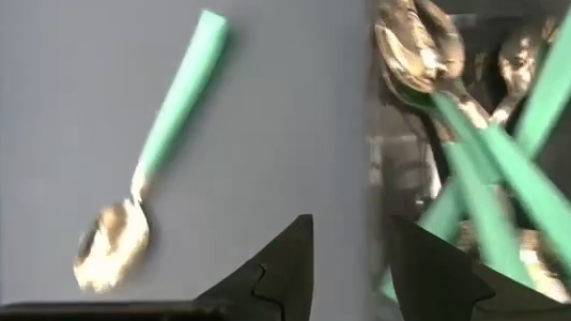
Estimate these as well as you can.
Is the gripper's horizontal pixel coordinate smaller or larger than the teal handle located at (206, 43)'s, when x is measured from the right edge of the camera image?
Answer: Smaller.
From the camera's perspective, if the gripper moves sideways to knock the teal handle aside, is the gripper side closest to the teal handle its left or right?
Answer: Left.
